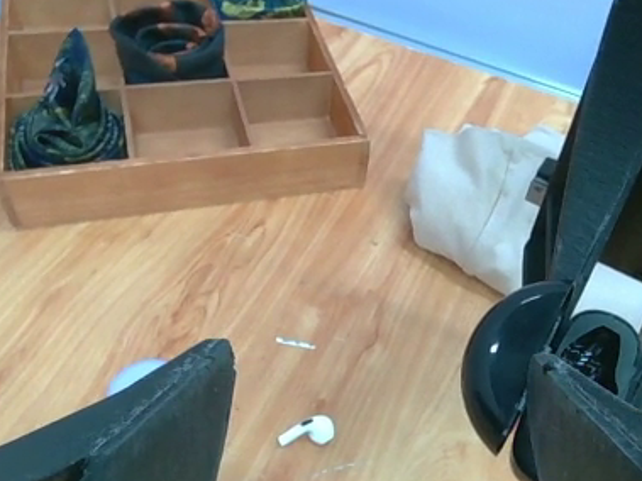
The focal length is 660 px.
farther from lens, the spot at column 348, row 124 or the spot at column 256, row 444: The spot at column 348, row 124.
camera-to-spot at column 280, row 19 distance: 0.61 metres.
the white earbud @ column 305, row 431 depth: 0.39 metres.
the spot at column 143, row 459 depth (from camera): 0.10 metres.
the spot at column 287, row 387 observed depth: 0.41 metres.
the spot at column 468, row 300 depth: 0.47 metres.
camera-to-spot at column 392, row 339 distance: 0.44 metres.
